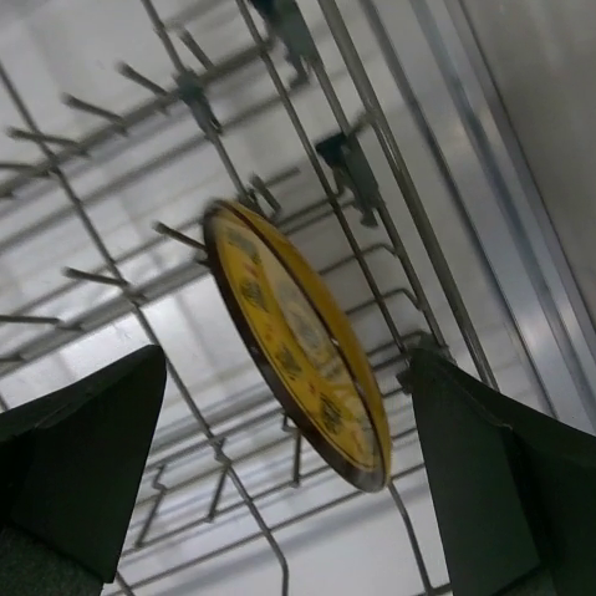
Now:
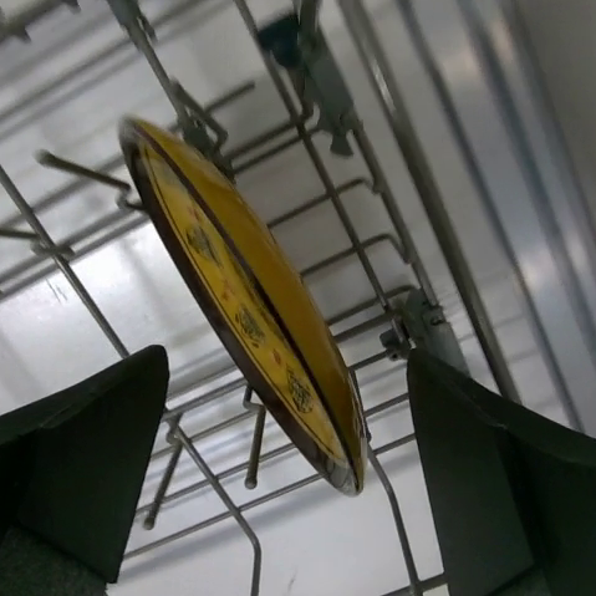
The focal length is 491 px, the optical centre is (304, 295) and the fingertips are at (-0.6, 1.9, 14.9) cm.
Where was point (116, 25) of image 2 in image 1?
[196, 127]
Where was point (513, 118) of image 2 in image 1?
[502, 190]
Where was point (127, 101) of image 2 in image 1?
[193, 180]
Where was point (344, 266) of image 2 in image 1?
[366, 315]
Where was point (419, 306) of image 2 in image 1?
[430, 346]
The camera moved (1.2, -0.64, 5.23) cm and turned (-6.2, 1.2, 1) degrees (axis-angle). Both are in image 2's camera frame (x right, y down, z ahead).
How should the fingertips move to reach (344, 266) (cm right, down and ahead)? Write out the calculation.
Match in image 1: (366, 315)
Lens distortion: small
Corrected for the turn = (366, 315) rotated by (6.2, -1.2, -1) degrees = (356, 261)
Shift in x = 356 − 344 = 12 px
Pixels from centre = 356 − 304 = 52 px
Depth = (focal length × move right − pixels from centre × move ahead) ÷ shift = (491 × 1.2 − 52 × 5.23) ÷ 12 = (589.2 − 271.96) ÷ 12 = 317.24 ÷ 12 = 26.4 cm
Right of the camera = (x − centre x) × depth ÷ focal length = (344 − 304) × 26.4 ÷ 491 = 2.2 cm
Down from the camera = (y − centre y) × depth ÷ focal length = (266 − 295) × 26.4 ÷ 491 = -1.6 cm
From the fingertips = (right, down, depth) − fingertips = (2.2, -1.6, 26.4) − (-0.6, 1.9, 14.9) = (2.8, -3.5, 11.5) cm
Would the fingertips close on that exact spot? no
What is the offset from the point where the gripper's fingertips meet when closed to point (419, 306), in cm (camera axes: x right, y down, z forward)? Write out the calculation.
Match in image 1: (430, 346)
Lens distortion: small, but there's too little parallax to triangulate reliably
Depth by eye ≈ 26.7 cm
Right of the camera = (x − centre x) × depth ÷ focal length = (419 − 304) × 26.7 ÷ 491 = 6.3 cm
Down from the camera = (y − centre y) × depth ÷ focal length = (306 − 295) × 26.7 ÷ 491 = 0.6 cm
From the fingertips = (right, down, depth) − fingertips = (6.3, 0.6, 26.7) − (-0.6, 1.9, 14.9) = (6.9, -1.3, 11.8) cm
Would the fingertips close on that exact spot? no
